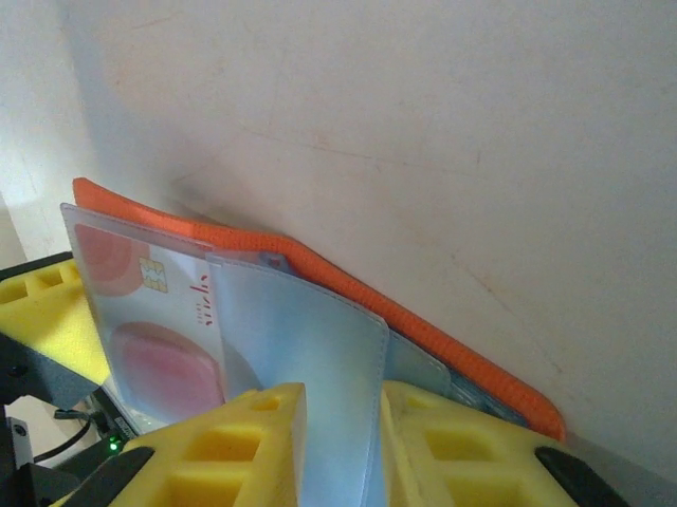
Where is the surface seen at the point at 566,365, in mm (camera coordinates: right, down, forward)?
(37, 18, 66)

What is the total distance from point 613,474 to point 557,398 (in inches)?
0.56

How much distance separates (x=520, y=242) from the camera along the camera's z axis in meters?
0.065

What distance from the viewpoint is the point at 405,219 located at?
0.260 ft

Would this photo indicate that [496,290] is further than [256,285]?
No

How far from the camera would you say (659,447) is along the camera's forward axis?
0.060 metres

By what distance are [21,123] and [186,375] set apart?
0.260 m

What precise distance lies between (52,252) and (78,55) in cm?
26.6

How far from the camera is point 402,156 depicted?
0.075 meters

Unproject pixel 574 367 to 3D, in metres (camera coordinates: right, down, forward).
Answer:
(0.038, 0.018, 0.065)

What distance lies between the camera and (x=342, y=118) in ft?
0.270

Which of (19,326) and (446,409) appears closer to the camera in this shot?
(446,409)

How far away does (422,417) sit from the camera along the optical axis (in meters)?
0.074

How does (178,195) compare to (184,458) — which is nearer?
(184,458)

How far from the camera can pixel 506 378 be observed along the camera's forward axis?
7.4 centimetres

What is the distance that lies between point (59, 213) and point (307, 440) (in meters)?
0.274

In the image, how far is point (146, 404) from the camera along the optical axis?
0.152m

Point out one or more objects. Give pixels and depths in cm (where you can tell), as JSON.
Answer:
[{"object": "clear sleeve page", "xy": [307, 349]}, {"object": "card", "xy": [148, 306], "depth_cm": 12.9}]
